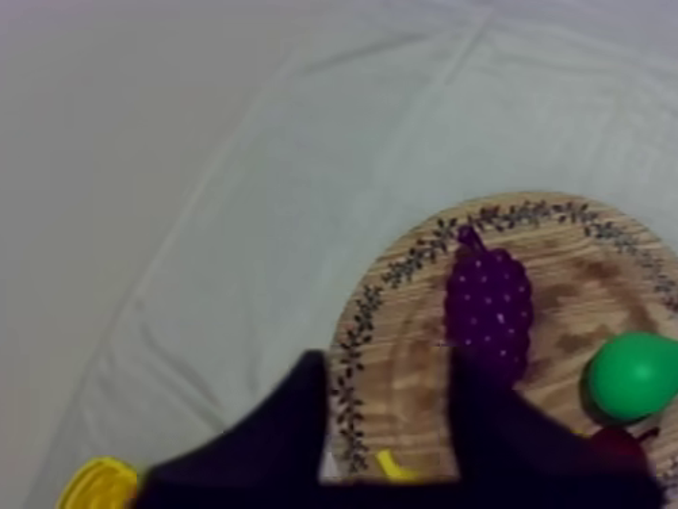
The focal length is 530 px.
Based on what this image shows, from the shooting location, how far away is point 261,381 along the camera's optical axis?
1.549 ft

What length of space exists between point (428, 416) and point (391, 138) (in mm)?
269

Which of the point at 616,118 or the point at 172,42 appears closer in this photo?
the point at 616,118

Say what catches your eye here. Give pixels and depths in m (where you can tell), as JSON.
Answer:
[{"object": "round wooden board", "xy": [558, 271], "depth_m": 0.404}, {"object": "yellow basket", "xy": [96, 481], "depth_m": 0.398}, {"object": "banana", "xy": [394, 466], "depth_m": 0.380}, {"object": "small red fruit", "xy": [616, 437]}]

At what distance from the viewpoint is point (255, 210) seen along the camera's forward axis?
0.542 meters

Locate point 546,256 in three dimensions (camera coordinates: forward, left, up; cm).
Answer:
(41.0, -17.1, -0.2)

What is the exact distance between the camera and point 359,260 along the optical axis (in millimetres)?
478

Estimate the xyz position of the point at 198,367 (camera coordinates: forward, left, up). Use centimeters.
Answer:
(50.2, 14.1, -11.2)

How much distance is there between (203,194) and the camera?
1.899ft

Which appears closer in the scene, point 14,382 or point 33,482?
point 14,382

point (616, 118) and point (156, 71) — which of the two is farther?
point (156, 71)

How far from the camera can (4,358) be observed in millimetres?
466

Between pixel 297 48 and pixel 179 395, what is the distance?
1.394ft

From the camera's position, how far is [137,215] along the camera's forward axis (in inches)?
21.51

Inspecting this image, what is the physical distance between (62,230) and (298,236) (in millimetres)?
244

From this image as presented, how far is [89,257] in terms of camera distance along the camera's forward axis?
51.6 cm

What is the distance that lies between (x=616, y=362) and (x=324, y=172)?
13.08 inches

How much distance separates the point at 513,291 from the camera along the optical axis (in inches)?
14.42
